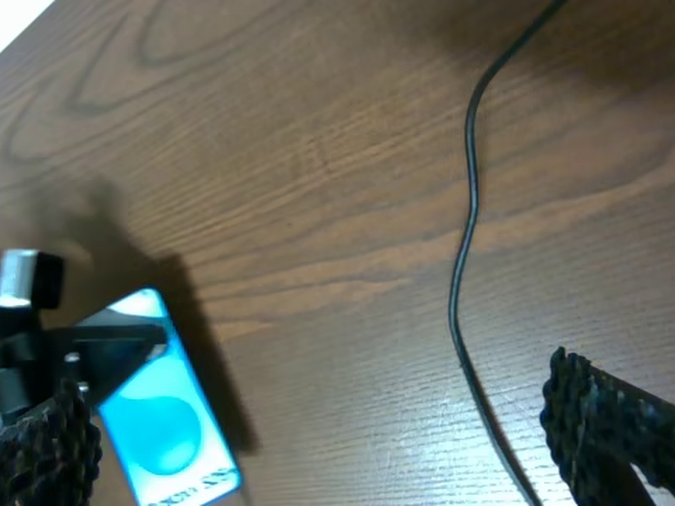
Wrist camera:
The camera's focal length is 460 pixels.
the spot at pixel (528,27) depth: 26 centimetres
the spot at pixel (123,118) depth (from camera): 38 centimetres
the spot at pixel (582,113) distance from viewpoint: 25 centimetres
